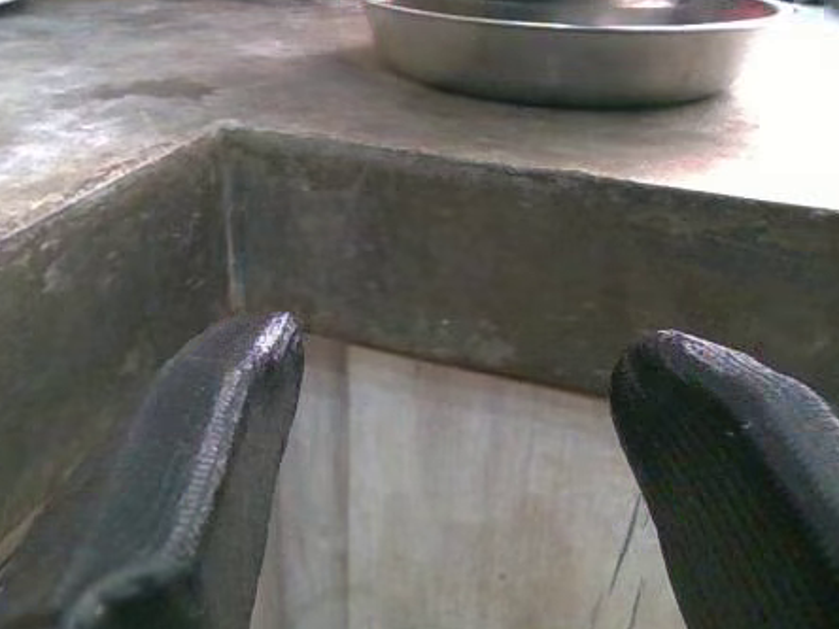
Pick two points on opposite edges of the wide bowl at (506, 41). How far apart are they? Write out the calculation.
Actual size ~ 14.5 cm
Opposite edges: (375, 38), (745, 49)
Apparent size = sqrt((745 - 375)**2 + (49 - 38)**2) = 370 px
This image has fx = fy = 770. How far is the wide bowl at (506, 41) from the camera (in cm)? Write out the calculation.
Depth = focal length * actual size / apparent size = 770 * 14.5 / 370 = 30.2 cm
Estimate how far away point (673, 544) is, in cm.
8.5
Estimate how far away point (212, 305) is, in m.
0.276
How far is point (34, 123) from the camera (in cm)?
25.5
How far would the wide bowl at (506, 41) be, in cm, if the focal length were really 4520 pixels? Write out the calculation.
Depth = focal length * actual size / apparent size = 4520 * 14.5 / 370 = 177.1 cm
